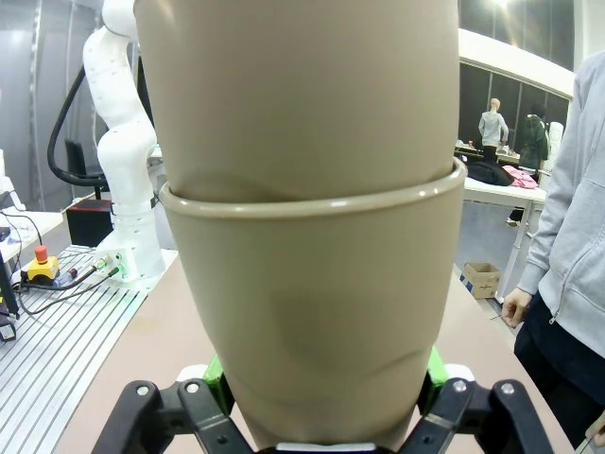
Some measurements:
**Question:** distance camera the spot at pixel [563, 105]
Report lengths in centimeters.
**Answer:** roughly 498.4 cm

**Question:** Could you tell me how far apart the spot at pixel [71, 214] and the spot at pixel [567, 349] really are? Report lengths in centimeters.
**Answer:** roughly 269.6 cm

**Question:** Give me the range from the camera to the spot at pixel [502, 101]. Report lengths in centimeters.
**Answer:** roughly 544.7 cm

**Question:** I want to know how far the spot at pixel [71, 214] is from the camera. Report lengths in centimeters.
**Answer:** roughly 205.3 cm

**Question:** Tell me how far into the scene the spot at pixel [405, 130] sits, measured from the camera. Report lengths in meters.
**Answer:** roughly 0.052 m

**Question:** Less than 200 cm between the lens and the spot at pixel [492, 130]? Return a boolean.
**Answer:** false

